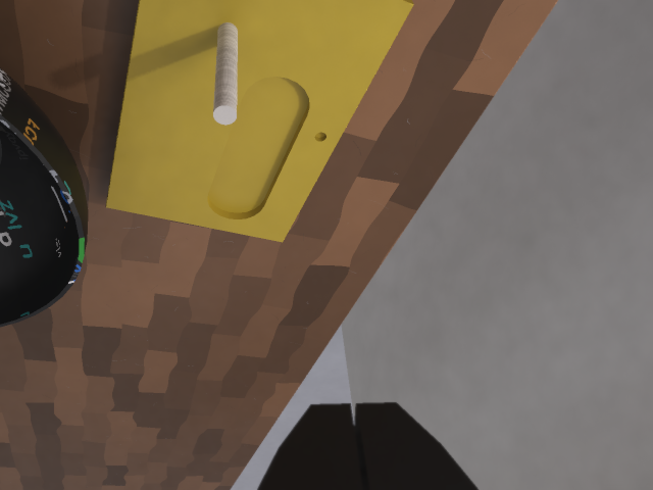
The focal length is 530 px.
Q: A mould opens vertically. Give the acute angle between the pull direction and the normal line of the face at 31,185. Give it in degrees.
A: 28
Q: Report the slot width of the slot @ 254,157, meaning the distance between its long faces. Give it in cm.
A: 4.0
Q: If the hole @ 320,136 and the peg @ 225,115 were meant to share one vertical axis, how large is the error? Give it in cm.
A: 8.6
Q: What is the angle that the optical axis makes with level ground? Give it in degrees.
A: 39
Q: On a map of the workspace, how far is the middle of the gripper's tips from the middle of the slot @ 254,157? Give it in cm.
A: 12.6
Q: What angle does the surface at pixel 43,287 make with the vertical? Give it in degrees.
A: 9
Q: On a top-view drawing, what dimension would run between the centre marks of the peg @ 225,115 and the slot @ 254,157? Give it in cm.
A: 8.5
